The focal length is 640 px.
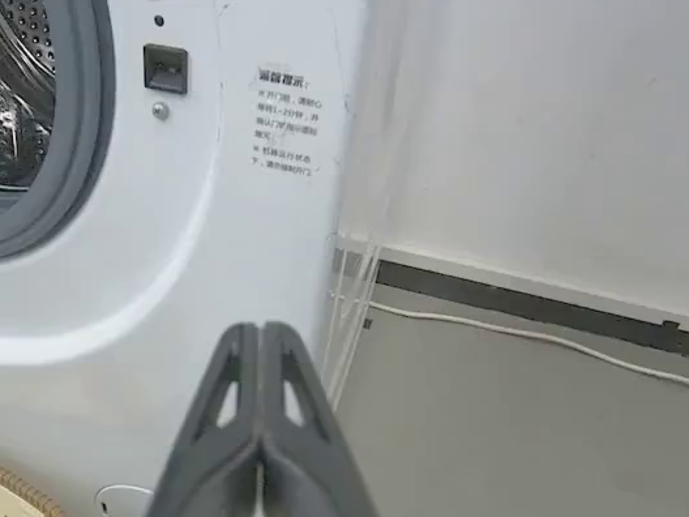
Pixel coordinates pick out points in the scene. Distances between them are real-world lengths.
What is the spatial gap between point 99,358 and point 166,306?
0.081 meters

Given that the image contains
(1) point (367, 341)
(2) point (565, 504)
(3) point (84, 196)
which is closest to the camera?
(3) point (84, 196)

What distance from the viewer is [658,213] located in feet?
2.769

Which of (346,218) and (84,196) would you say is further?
(84,196)

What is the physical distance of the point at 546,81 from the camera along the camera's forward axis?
0.790 m

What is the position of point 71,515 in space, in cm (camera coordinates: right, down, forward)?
(-25.4, 23.9, 54.9)

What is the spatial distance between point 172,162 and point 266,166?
0.066 metres

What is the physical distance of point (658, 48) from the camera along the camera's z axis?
2.458 feet

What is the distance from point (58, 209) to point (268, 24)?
0.189 meters

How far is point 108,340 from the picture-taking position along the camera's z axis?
400mm

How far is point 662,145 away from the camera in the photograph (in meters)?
0.802

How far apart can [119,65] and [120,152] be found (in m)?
0.048

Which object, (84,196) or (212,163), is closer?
(212,163)

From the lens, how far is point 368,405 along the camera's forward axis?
0.794 meters

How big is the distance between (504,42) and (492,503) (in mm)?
514

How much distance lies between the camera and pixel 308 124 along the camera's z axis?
29.3 centimetres

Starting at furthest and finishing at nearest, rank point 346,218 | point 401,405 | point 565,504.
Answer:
1. point 401,405
2. point 565,504
3. point 346,218

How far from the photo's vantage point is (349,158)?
0.303m

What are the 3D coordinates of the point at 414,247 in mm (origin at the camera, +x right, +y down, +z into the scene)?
(95, -16, 943)

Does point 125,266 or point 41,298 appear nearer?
point 125,266

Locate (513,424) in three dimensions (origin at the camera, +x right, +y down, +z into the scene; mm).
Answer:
(201, 202, 799)

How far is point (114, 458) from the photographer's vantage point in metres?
0.475

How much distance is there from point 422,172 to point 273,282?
0.568m
